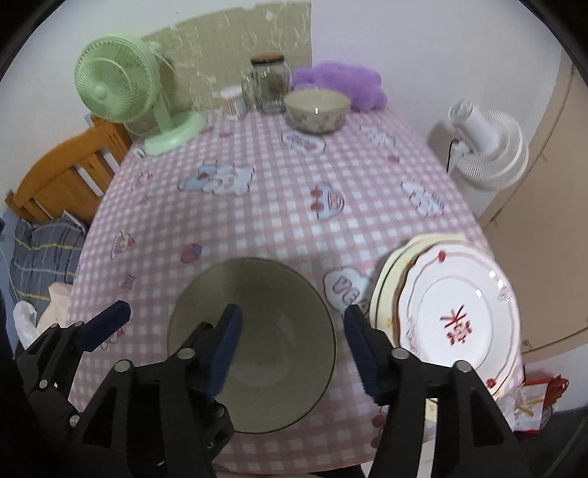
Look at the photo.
<question>What is the true 3D distance from the point at 128,125 to the point at 203,120? No need to be exact. Tell me briefly.</question>
<answer>Around 28 cm.</answer>
<question>Between the point at 349,250 and the point at 195,229, how far is it? No need to be exact. Tell me briefly.</question>
<answer>My estimate is 21 cm.</answer>
<question>From the camera, how far is the point at 243,248? No need to be exact. Tell me briefly.</question>
<answer>It's about 28 cm away.</answer>
<question>If you measured from the camera, would the point at 359,409 or the point at 195,229 be closer? Tell me briefly.</question>
<answer>The point at 359,409 is nearer the lens.</answer>
<question>Next: the point at 381,196 or the point at 349,250, which is closer to the camera? Tell me briefly.</question>
<answer>That's the point at 349,250.</answer>
<question>Tell me the distance between the camera and the point at 203,120. No need to be exact. Tell me briefly.</question>
<answer>The depth is 44 cm.</answer>
<question>Range to the point at 128,125? No need to be exact. Tell me briefly.</question>
<answer>Roughly 46 cm from the viewpoint.</answer>
<question>how far apart the point at 243,248 and the point at 359,409
No need to be exact. Tell me briefly.</question>
<answer>I'd say 23 cm.</answer>
